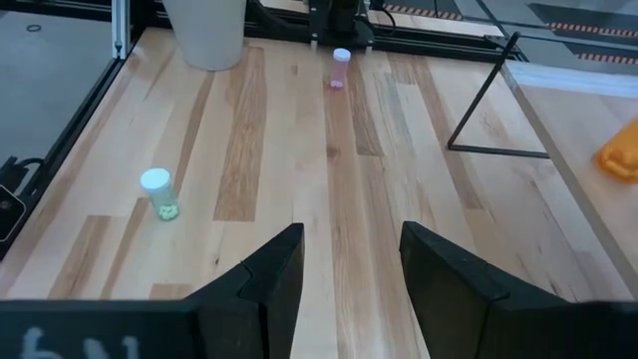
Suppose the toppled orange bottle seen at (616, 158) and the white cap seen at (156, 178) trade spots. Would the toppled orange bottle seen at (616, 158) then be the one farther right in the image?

no

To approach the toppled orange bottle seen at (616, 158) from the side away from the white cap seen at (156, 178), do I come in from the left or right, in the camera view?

right

